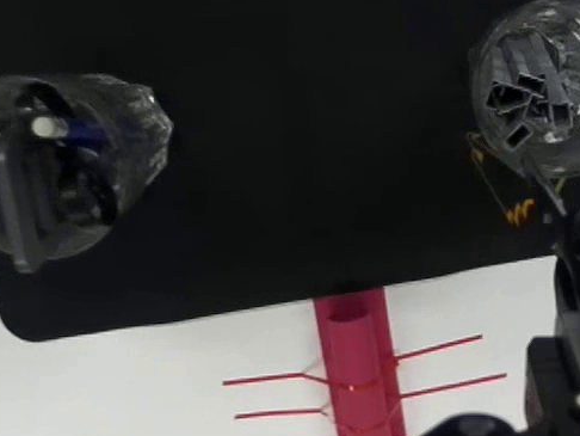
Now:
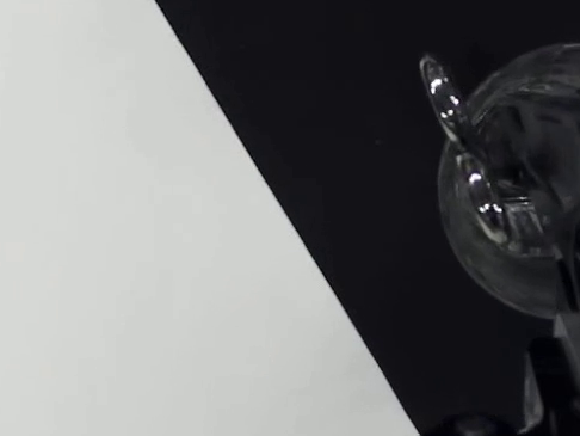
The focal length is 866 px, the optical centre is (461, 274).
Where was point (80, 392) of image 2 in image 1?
out of view
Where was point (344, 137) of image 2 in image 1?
out of view
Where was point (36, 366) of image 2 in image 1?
out of view
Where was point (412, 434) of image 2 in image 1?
out of view
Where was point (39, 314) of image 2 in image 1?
out of view
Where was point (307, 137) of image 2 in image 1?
out of view
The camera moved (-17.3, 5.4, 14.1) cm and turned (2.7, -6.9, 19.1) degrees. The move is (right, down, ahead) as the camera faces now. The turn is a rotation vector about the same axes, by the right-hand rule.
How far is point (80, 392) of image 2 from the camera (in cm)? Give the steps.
Same point in image 1: out of view, so can't triangulate
Depth by eye ≈ 39.3 cm
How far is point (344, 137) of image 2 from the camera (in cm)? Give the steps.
Same point in image 1: out of view, so can't triangulate
Depth by eye ≈ 37.1 cm
